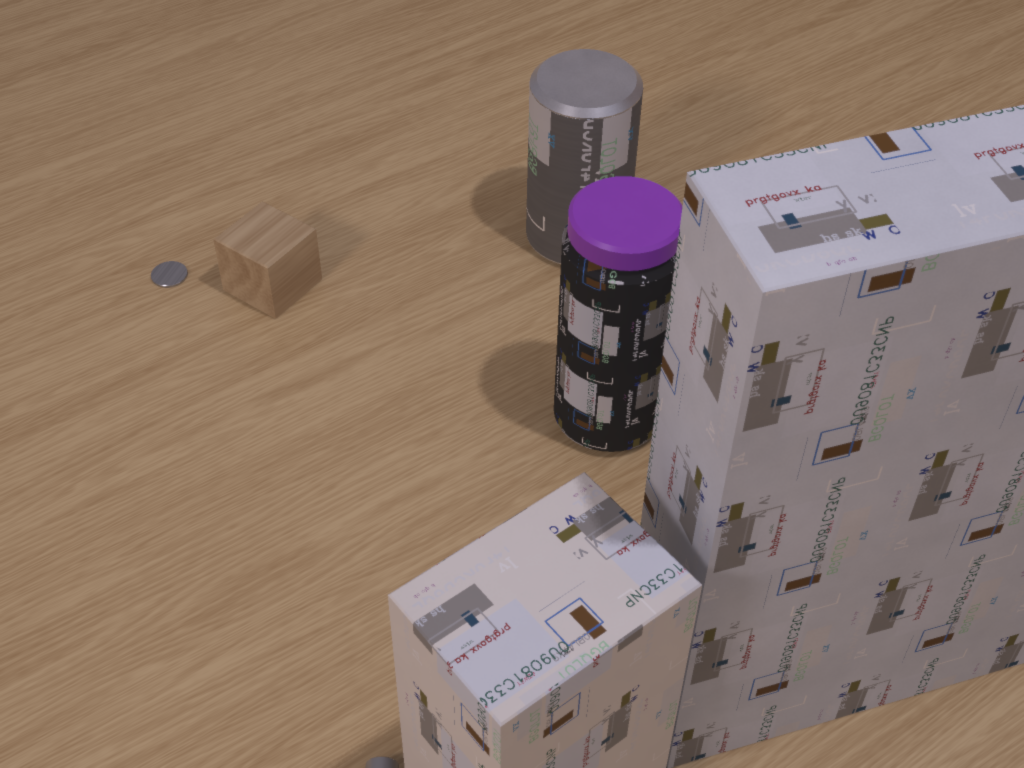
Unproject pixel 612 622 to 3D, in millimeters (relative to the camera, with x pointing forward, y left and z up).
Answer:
(494, -36, -85)

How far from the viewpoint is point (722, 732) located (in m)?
0.634

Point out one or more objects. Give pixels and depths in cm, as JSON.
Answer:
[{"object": "jar", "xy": [614, 310], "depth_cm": 68.5}, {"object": "coin", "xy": [169, 274], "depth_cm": 86.3}]

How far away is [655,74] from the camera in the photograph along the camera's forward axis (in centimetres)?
101.4

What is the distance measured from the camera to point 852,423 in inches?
19.05

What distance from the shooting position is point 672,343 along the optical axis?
0.507m

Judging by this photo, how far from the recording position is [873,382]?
1.542ft

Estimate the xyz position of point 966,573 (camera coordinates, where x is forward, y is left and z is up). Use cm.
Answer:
(59.4, -19.5, -8.1)

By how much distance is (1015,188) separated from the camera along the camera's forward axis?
0.451 meters

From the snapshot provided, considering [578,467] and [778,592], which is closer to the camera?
[778,592]

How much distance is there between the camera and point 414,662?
51.4 cm

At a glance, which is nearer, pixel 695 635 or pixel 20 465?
pixel 695 635

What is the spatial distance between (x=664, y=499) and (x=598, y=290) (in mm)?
153

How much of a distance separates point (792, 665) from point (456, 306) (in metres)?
0.335

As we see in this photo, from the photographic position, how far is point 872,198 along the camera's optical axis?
447 mm

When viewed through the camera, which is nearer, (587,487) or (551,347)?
(587,487)

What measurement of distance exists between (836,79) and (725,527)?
596mm

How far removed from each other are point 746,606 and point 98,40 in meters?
0.715
